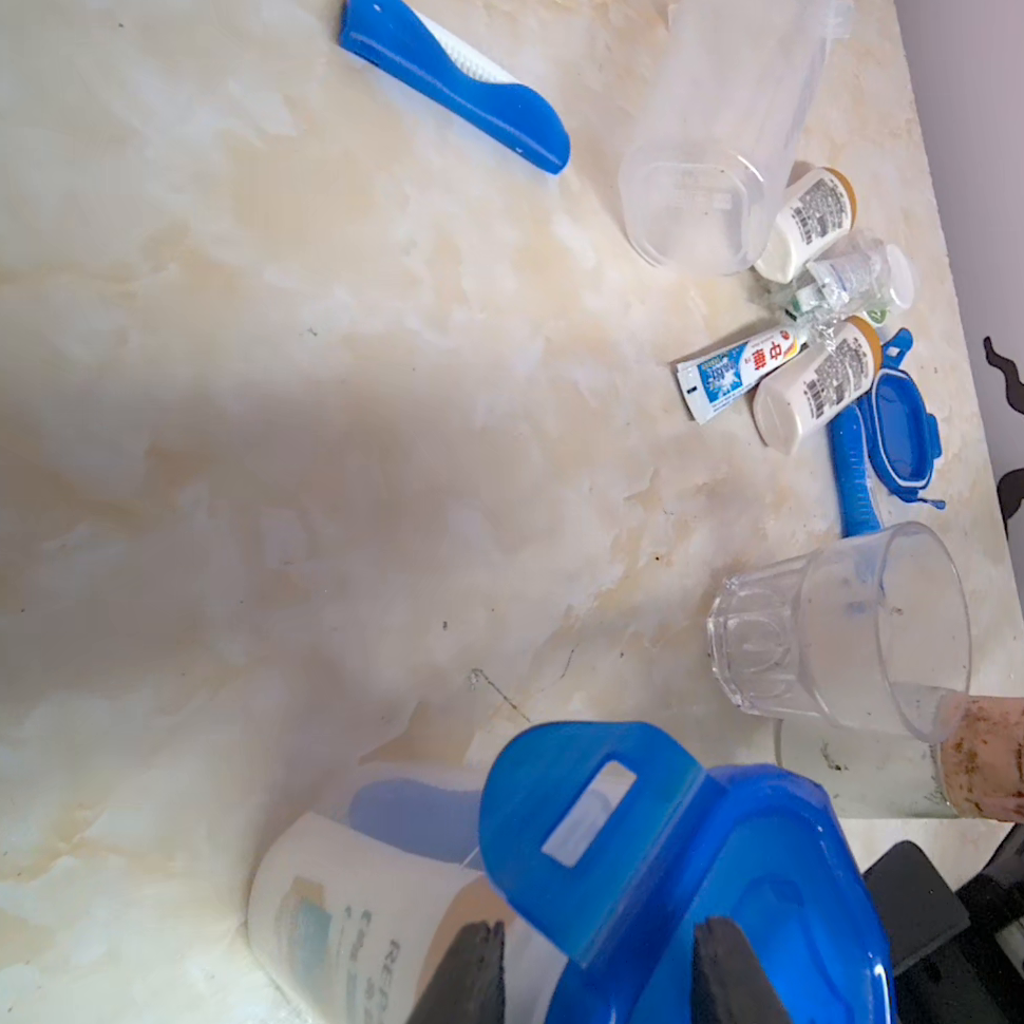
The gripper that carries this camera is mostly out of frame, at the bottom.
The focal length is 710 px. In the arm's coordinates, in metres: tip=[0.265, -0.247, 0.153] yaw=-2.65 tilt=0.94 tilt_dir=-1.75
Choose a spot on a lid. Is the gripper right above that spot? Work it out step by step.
Lid: at (633, 844)
Going straight down, the gripper lands at: (591, 965)
Offset right in the image ≈ 0.008 m
Offset up in the image ≈ 0.014 m
Image right, in the arm's axes = (cos(yaw), sin(yaw)) = (cos(-2.65), sin(-2.65)) = (-0.882, -0.472)
Image up, in the arm's axes = (-sin(yaw), cos(yaw)) = (0.472, -0.882)
Move = offset right × image right + offset up × image up = 0.008 × (-0.882, -0.472) + 0.014 × (0.472, -0.882) = (0.000, -0.016) m
New position = tip + move = (0.265, -0.247) + (0.000, -0.016) = (0.265, -0.263) m
Length of the move = √(0.000² + (-0.016)²) = 0.016 m
Lined up (within 0.02 m)? 0.016 < 0.02, so yes
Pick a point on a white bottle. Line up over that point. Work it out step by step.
White bottle: at (831, 373)
Going straight down, the gripper lands at: (591, 965)
Offset right in the image ≈ 0.273 m
Offset up in the image ≈ 0.210 m
Image right, in the arm's axes = (cos(yaw), sin(yaw)) = (cos(-2.65), sin(-2.65)) = (-0.882, -0.472)
Image up, in the arm's axes = (-sin(yaw), cos(yaw)) = (0.472, -0.882)
Move = offset right × image right + offset up × image up = 0.273 × (-0.882, -0.472) + 0.210 × (0.472, -0.882) = (-0.142, -0.314) m
New position = tip + move = (0.265, -0.247) + (-0.142, -0.314) = (0.123, -0.561) m
Length of the move = √((-0.142)² + (-0.314)²) = 0.345 m
Lined up before the move (within 0.02 m)? 0.345 ≥ 0.02, so no
